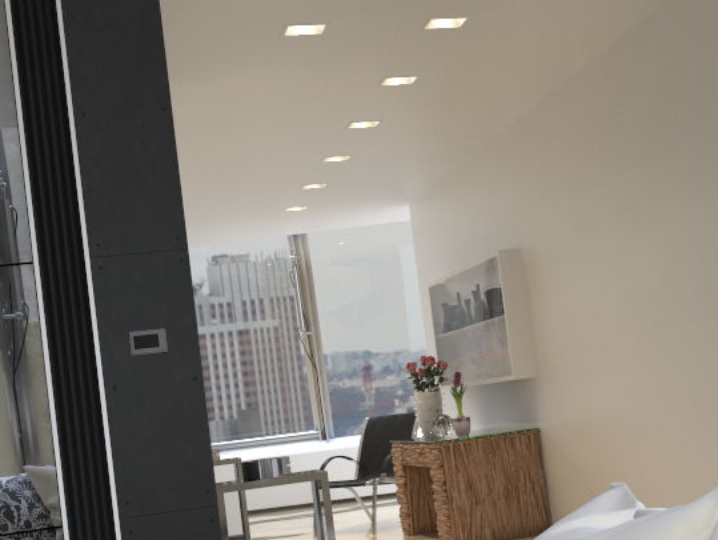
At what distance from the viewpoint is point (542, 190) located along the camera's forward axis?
311 inches

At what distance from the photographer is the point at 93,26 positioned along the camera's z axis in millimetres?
3632

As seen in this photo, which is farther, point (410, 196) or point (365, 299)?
point (365, 299)

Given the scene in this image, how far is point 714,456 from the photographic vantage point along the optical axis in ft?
19.5

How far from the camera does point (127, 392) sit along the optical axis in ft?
11.5

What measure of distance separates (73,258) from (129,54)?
2.11 ft

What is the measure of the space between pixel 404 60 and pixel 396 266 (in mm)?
6994

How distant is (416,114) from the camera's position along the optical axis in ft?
25.5

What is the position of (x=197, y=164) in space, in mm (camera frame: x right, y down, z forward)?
(-1142, -741, 8477)

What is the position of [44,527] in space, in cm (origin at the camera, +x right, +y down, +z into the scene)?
(-91, 75, 340)

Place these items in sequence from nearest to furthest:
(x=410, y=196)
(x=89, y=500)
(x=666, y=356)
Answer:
(x=89, y=500), (x=666, y=356), (x=410, y=196)

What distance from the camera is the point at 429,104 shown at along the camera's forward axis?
7.57 m

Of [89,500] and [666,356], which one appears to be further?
[666,356]

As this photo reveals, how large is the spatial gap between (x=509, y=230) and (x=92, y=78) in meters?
5.35

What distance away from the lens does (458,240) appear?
981 cm

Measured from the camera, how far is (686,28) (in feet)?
19.3

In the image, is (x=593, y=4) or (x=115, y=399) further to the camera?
(x=593, y=4)

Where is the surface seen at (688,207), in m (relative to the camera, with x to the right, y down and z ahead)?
(1.67, -0.32, 6.01)

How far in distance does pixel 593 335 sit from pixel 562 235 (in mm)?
730

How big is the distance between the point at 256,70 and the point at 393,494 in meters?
8.23

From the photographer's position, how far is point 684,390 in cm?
620

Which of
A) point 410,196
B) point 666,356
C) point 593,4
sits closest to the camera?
point 593,4

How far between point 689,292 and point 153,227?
11.2ft
